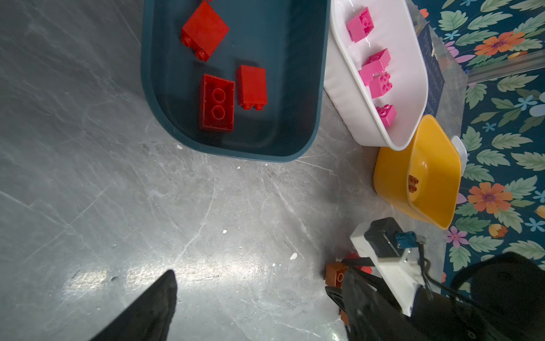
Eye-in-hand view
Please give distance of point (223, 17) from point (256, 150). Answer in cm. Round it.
approximately 14 centimeters
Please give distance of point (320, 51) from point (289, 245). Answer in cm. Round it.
approximately 23 centimeters
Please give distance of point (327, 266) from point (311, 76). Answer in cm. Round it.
approximately 27 centimeters
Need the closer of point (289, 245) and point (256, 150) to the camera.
point (256, 150)
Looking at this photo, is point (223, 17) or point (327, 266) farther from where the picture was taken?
point (327, 266)
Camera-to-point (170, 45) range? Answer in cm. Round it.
approximately 19 centimeters
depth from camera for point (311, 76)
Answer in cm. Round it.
approximately 21 centimeters
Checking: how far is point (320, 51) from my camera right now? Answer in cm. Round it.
approximately 20 centimeters
